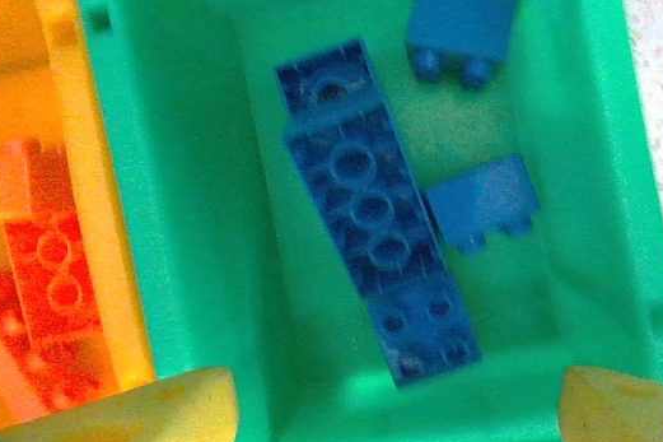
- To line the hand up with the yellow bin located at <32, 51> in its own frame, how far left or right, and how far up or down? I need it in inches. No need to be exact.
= left 5 and up 2
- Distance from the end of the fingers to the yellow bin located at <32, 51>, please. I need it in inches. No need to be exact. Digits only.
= 7
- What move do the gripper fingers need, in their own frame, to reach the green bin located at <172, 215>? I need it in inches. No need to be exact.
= left 2, up 1 and forward 1
